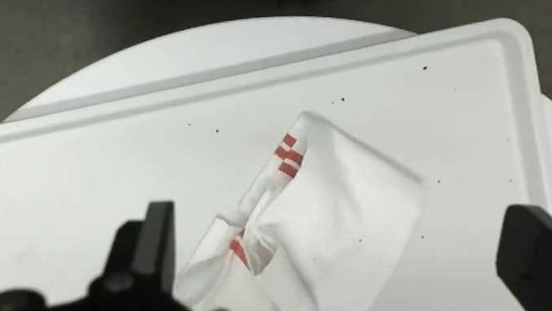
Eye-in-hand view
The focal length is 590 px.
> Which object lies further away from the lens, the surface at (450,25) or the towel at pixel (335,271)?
surface at (450,25)
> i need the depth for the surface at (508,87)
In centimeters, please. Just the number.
62.1
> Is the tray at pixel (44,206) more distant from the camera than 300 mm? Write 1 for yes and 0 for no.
1
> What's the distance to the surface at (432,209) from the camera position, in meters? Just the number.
0.622
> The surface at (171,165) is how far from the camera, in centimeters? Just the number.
58.7
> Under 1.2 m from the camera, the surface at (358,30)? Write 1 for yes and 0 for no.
1
